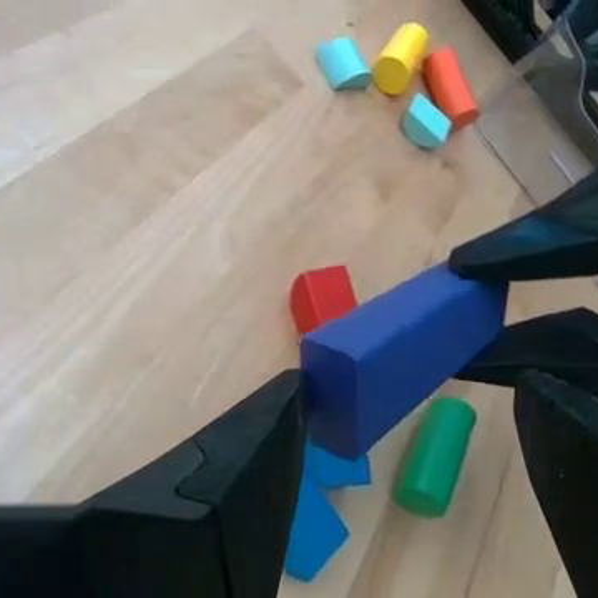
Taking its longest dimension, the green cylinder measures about 2.7 in.
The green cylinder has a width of 1.2 in.
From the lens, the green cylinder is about 11.3 in away.
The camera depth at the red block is 11.1 in.
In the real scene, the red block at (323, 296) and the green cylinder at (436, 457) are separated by 4.1 in, point to point.
